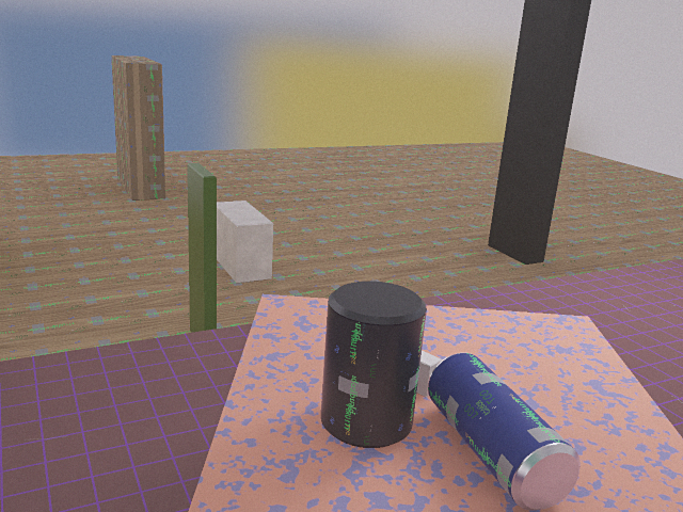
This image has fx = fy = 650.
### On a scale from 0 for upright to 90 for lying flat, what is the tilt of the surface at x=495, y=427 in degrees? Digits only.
42

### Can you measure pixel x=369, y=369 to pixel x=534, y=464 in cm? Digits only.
13

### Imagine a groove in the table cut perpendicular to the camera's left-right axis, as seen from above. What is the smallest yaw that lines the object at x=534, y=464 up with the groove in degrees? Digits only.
20

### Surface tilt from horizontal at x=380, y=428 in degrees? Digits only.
90

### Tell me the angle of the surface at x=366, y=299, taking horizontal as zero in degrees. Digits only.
0

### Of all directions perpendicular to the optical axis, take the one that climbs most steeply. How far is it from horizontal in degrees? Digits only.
70

